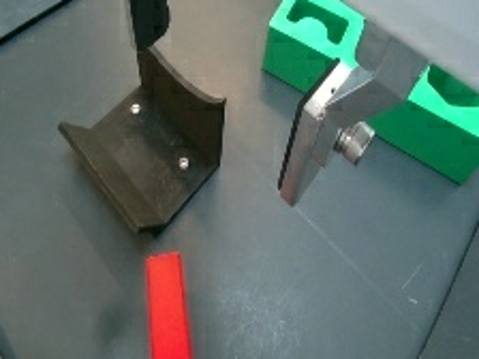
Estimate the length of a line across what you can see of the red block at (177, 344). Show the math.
True size ≈ 2.5 cm
Edge pixels: (151, 346), (192, 343)
Size in pixels = √((192 − 151)² + (346 − 343)²) = 41 px
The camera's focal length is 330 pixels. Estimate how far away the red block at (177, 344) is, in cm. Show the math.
Distance from the camera = focal length × true size ÷ size in pixels = 330 × 2.5 ÷ 41 = 20.1 cm
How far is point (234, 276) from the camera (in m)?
0.294
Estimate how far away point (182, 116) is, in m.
0.342
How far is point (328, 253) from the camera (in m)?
0.304
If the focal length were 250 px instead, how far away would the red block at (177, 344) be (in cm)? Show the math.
Distance from the camera = focal length × true size ÷ size in pixels = 250 × 2.5 ÷ 41 = 15.2 cm
